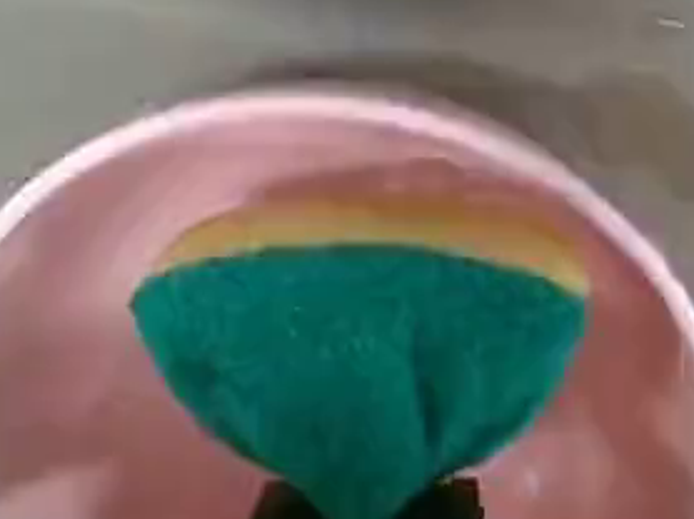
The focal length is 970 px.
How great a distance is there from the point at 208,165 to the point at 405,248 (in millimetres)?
60

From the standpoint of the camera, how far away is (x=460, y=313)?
0.464 feet

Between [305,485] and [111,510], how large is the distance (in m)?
0.077

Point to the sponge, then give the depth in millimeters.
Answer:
[363, 348], 139 millimeters

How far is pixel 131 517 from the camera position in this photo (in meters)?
0.200

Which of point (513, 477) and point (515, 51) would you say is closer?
point (515, 51)

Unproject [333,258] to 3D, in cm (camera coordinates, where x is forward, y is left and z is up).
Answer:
(14.3, 0.2, 0.0)

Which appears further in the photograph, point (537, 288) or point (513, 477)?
point (513, 477)

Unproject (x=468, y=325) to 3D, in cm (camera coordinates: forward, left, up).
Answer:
(14.1, -1.8, -1.0)

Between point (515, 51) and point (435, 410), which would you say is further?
point (515, 51)

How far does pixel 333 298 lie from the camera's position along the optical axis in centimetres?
14.2

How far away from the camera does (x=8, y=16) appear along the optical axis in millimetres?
193

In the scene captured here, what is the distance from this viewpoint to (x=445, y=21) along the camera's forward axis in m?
0.183

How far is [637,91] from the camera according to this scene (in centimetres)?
18.4

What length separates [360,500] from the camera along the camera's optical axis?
0.135m

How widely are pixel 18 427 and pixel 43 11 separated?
0.265 feet

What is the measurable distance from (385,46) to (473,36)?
0.056ft

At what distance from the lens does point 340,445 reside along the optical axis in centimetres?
13.7
